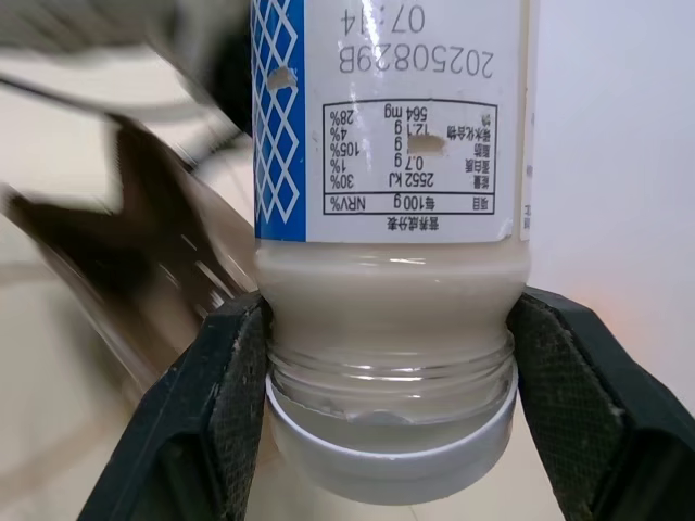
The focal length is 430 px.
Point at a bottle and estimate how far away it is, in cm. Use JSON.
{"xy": [394, 105], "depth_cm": 7.0}
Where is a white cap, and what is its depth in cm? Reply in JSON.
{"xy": [377, 478], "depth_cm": 7.7}
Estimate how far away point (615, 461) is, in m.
0.059
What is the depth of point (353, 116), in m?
0.070
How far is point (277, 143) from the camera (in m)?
0.077
